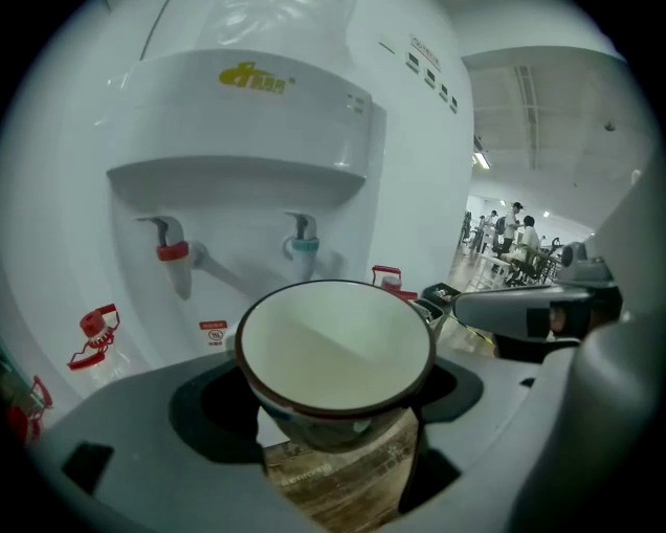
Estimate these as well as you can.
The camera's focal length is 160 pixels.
Question: i need the depth for the spot at [326, 232]
[mm]
Answer: 187 mm.

Question: Quick check: how far is the spot at [464, 167] from the spot at [331, 275] (mm)?
Answer: Roughly 1213 mm.

Question: The spot at [331, 275] or the spot at [440, 270], which one's closer?
Answer: I'd say the spot at [331, 275].

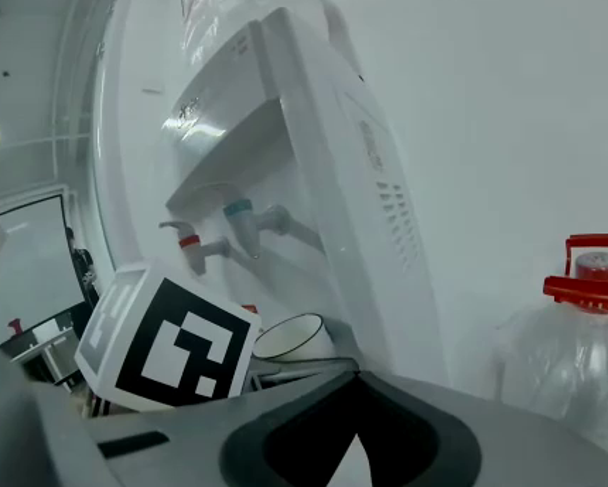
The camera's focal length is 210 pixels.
Question: i need the depth for the spot at [197, 323]
[mm]
Answer: 102 mm.

Question: Quick check: how far is the spot at [502, 248] from the spot at [526, 339] (mm)?
Answer: Roughly 157 mm.

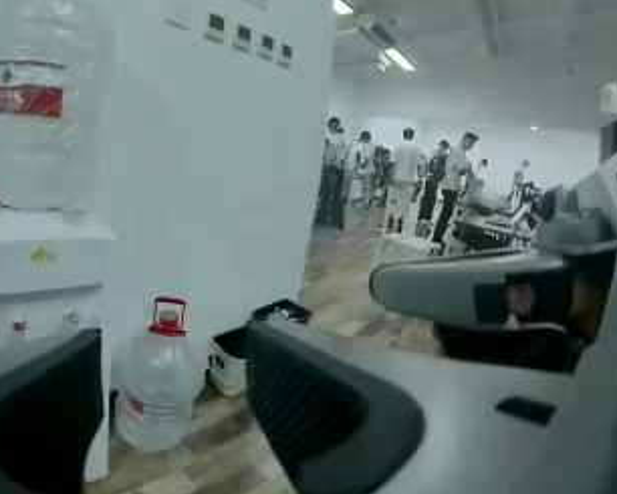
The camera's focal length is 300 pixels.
Question: i need the depth for the spot at [220, 206]
[mm]
Answer: 1093 mm.

Question: Quick check: how far is the spot at [424, 77] from the spot at [329, 303] (mm)?
Answer: Roughly 5294 mm.

